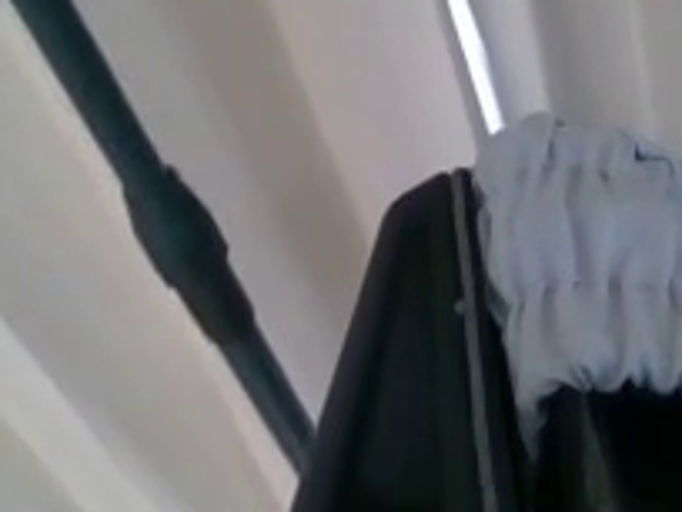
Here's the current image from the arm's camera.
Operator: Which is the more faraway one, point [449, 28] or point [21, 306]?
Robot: Point [21, 306]
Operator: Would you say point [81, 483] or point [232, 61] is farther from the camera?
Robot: Point [81, 483]
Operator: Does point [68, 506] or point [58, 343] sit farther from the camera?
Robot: Point [68, 506]
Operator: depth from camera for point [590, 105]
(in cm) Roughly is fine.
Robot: Approximately 77 centimeters
